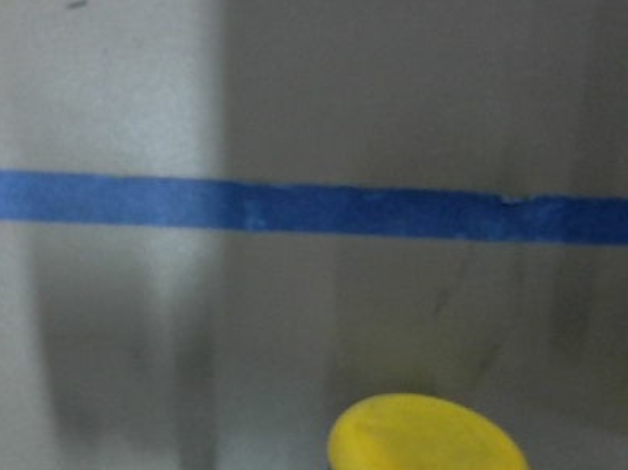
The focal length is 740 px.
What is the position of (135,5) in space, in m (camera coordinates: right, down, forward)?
(-0.032, -0.042, 0.135)

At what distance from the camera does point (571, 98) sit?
0.144 m

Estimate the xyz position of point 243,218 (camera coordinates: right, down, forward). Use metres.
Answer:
(-0.014, -0.003, 0.146)

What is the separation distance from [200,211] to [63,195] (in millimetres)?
26

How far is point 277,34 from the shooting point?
0.451ft

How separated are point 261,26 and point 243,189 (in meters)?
0.031

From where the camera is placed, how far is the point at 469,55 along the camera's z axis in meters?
0.140

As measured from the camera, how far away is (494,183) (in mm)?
147

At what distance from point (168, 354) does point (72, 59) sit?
6.1cm

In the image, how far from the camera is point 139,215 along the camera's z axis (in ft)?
0.476

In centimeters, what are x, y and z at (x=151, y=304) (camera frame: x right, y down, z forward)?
(-3.3, 1.4, 15.0)

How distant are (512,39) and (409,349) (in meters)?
0.065

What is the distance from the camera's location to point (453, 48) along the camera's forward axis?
0.140 metres

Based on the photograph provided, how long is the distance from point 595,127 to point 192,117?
3.08 inches

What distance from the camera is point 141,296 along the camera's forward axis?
15.0 centimetres

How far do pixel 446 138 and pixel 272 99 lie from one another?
0.113 ft

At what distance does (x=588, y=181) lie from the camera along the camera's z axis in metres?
0.148

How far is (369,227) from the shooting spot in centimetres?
14.8
